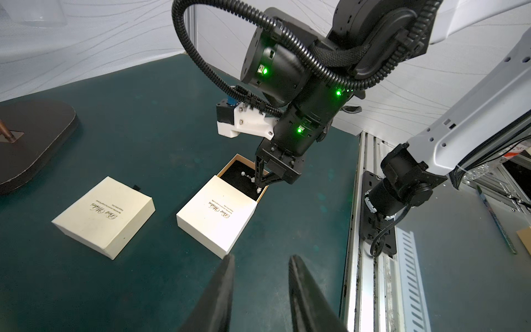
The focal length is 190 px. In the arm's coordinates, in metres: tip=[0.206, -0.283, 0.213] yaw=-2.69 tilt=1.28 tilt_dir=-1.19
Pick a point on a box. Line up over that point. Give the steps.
Box: pixel (102, 220)
Spot straight below the gripper: (226, 324)
Gap right in the image ≈ -0.176 m
Gap up in the image ≈ 0.090 m
Image right, in the arm's axes = (cos(yaw), sin(yaw)) = (cos(-2.69), sin(-2.69)) = (-0.900, -0.436)
Image up, in the arm's axes = (-sin(yaw), cos(yaw)) = (0.436, -0.900)
Move = gap right × image right + gap up × image up = -0.176 × (-0.900, -0.436) + 0.090 × (0.436, -0.900) = (0.198, -0.004) m
Target = tip + move = (0.206, -0.283) + (0.198, -0.004) = (0.404, -0.287) m
Length of the move = √(0.198² + (-0.004)²) = 0.198 m
Already lined up (within 0.02 m)? 0.198 ≥ 0.02, so no
